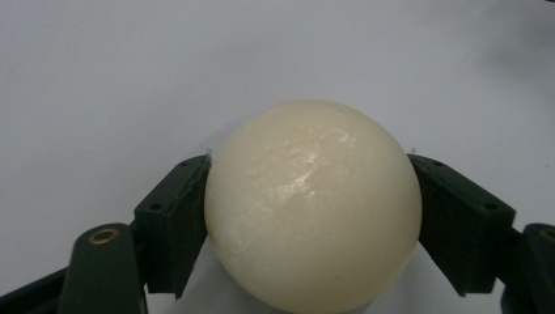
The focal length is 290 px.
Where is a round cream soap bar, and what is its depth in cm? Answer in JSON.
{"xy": [313, 204], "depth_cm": 7.0}
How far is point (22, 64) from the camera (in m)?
0.144
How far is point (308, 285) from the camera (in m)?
0.067
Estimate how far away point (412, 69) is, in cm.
14.4
